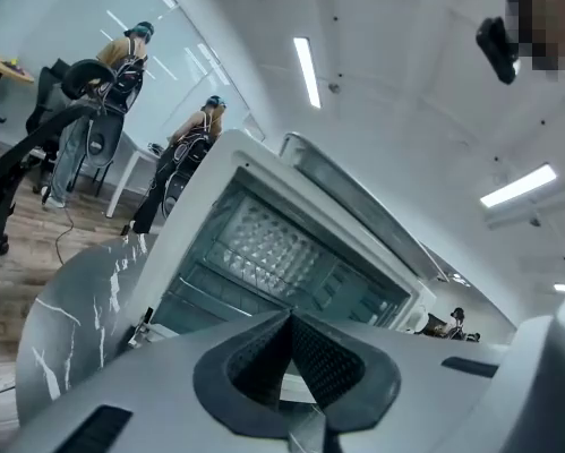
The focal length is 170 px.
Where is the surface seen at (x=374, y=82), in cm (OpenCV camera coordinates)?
(148.8, -238.4, 211.7)

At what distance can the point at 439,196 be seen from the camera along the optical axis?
2.75 m

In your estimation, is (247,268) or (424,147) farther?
(424,147)

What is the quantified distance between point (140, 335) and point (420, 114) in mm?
3635

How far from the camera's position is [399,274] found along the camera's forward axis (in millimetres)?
201

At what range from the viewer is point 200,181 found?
141 mm

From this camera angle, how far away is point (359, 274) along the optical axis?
35.5cm

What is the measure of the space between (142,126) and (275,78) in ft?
8.33

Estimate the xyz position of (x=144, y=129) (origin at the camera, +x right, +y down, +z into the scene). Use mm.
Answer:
(-1882, -1324, 1795)

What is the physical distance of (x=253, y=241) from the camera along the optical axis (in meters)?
0.41

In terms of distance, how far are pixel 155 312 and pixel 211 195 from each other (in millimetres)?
153

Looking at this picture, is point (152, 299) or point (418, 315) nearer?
point (152, 299)

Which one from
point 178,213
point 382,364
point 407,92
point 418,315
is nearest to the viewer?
point 382,364

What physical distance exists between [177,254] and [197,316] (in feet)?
0.44

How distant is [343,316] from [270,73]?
3.89 metres

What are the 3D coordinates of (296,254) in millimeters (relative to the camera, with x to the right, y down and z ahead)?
(35, 71, 434)

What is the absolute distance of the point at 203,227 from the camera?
164mm

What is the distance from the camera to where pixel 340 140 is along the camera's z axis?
11.558ft

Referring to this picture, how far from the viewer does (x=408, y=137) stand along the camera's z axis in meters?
2.53

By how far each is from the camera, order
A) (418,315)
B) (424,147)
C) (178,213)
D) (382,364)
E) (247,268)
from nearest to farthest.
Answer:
(382,364), (178,213), (418,315), (247,268), (424,147)

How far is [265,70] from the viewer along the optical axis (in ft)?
8.47

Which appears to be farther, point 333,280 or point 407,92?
point 407,92

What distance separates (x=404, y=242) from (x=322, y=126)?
404.3 centimetres
